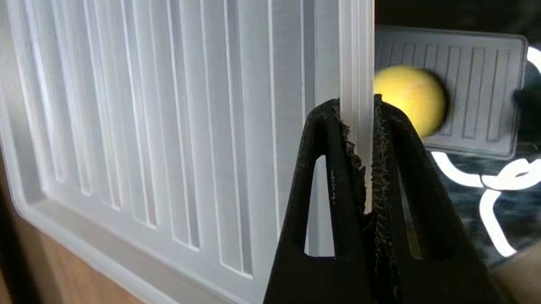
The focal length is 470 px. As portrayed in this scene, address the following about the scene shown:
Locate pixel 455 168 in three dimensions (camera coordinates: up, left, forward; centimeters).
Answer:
(-1.4, -16.1, 39.4)

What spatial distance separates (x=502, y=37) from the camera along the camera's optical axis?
360 millimetres

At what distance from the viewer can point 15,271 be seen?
153.0 centimetres

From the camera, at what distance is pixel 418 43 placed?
1.288 feet

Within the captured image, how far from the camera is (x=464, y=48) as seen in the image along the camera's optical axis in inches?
14.77

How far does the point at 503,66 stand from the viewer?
36.2 cm

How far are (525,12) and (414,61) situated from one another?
95 mm

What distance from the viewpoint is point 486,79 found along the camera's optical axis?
0.370 m

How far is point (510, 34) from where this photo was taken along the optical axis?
35.6 cm

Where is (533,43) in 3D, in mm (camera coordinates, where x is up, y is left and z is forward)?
(86, -208, 349)

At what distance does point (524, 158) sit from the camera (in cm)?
36.4

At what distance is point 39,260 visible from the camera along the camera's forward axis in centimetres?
148.6

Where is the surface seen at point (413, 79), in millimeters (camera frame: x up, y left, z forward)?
(57, -113, 357)
